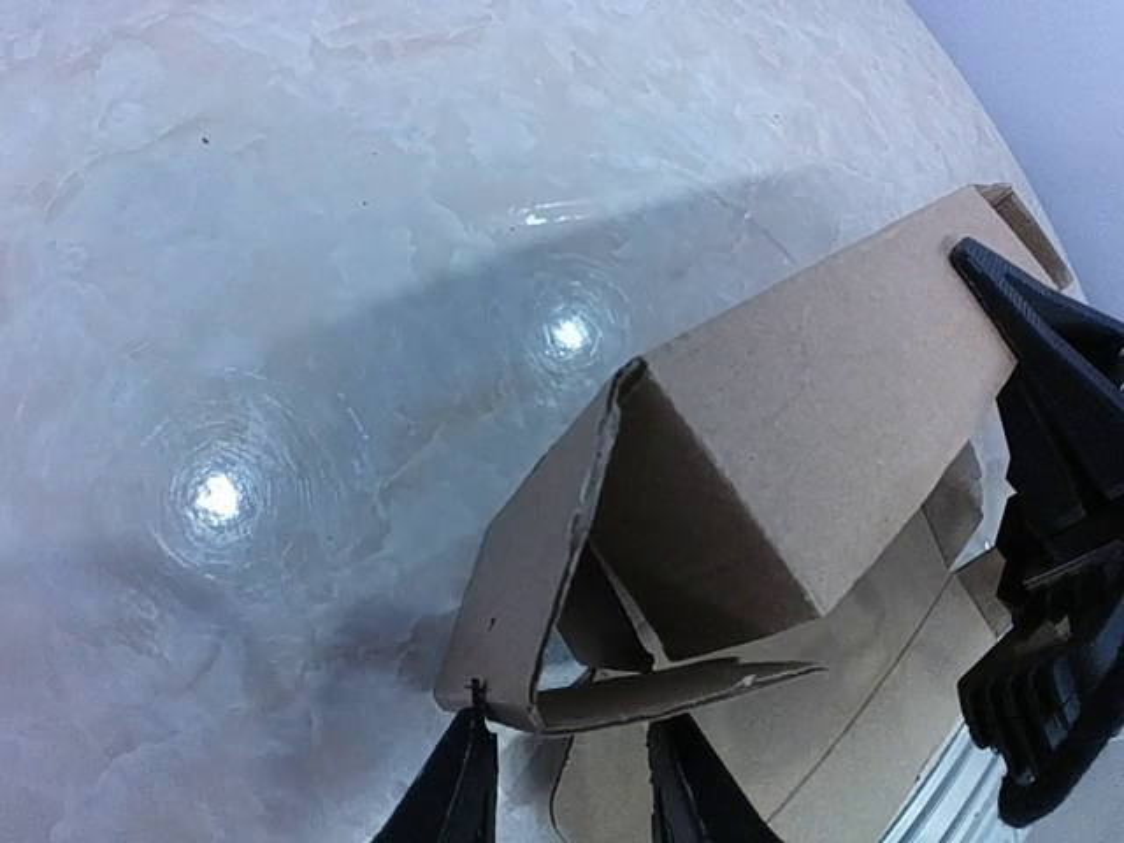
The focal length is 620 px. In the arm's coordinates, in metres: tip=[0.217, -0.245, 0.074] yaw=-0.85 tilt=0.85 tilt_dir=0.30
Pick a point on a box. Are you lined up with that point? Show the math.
Box: pixel (727, 487)
Going straight down, the gripper lands at: (461, 684)
Offset right in the image ≈ 0.012 m
Offset up in the image ≈ 0.037 m
Image right, in the arm's axes = (cos(yaw), sin(yaw)) = (cos(-0.85), sin(-0.85)) = (0.660, -0.751)
Image up, in the arm's axes = (-sin(yaw), cos(yaw)) = (0.751, 0.660)
Move = offset right · image right + offset up · image up = 0.012 · (0.660, -0.751) + 0.037 · (0.751, 0.660) = (0.036, 0.015) m
Target = tip + move = (0.217, -0.245) + (0.036, 0.015) = (0.253, -0.230) m
Length of the move = √(0.036² + 0.015²) = 0.039 m
Lined up (within 0.02 m)? 0.039 ≥ 0.02, so no
